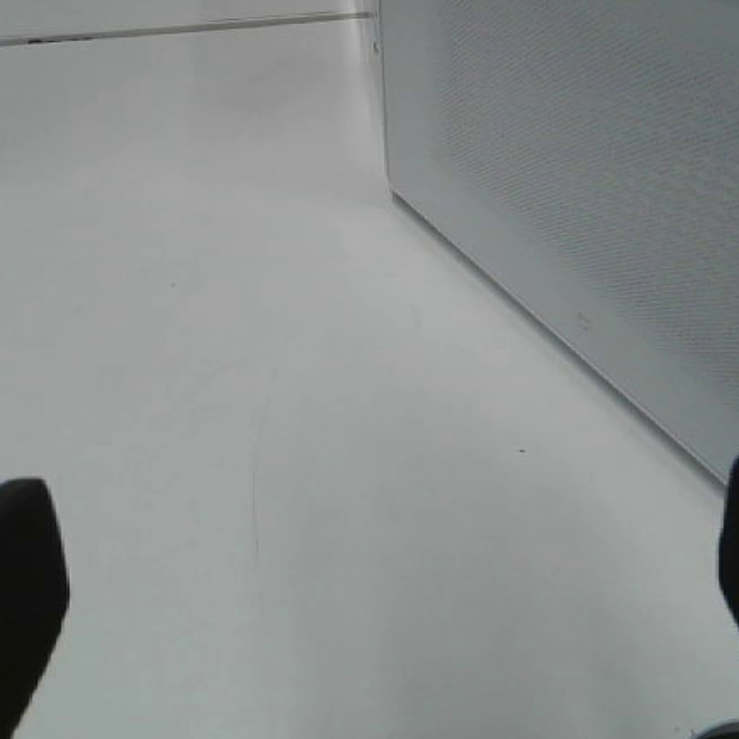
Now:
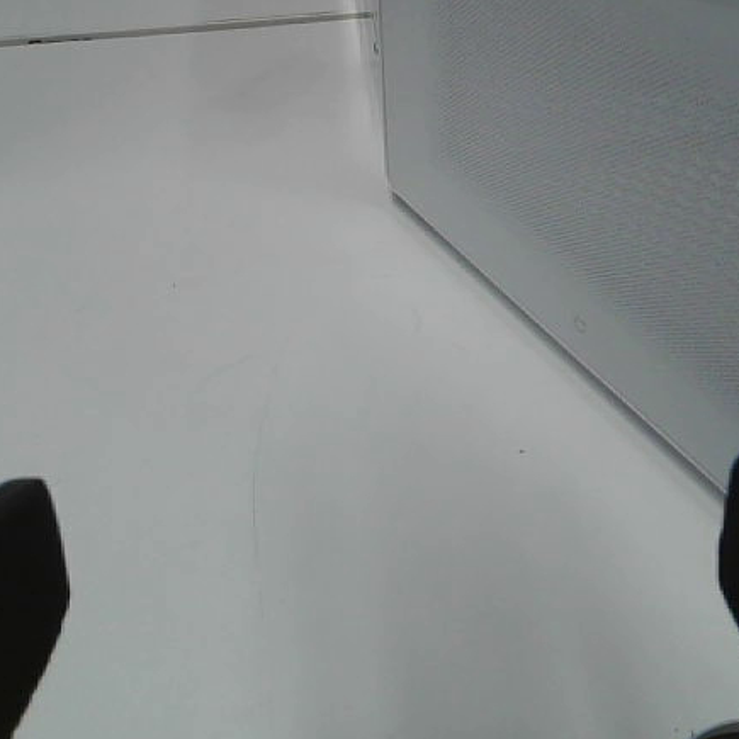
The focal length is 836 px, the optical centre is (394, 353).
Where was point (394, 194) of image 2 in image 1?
[395, 194]
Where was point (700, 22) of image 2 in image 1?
[712, 23]
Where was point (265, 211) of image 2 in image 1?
[267, 211]
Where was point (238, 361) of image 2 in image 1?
[241, 361]
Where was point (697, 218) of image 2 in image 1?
[706, 218]
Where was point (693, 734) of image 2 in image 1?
[694, 734]
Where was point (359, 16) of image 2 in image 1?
[358, 15]
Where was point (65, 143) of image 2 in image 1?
[65, 142]
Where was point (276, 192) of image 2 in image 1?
[278, 193]
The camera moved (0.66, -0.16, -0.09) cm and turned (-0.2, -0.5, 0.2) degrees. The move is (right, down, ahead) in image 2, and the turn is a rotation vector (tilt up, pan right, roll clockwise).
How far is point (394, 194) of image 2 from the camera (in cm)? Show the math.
Same point in image 1: (395, 194)
Lens distortion: small
Without the rotation = (395, 194) rotated by (0.2, 0.5, -0.2) degrees = (402, 191)
Shift in x = 402 - 394 = 8 px, too small to triangulate
Estimated depth ≈ 56.9 cm
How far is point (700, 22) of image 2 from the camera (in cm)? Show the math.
Same point in image 1: (712, 23)
Lens distortion: small
Without the rotation = (712, 23) rotated by (0.2, 0.5, -0.2) degrees = (720, 17)
Shift in x = 720 - 700 = 20 px
Pixels from centre = 720 - 394 = 326 px
Depth = (focal length × move right - pixels from centre × move ahead) / shift = (836 × 0.66 - 326 × (-0.09)) / 20 = (551.76 - (-29.34)) / 20 = 581.1 / 20 = 29.1 cm
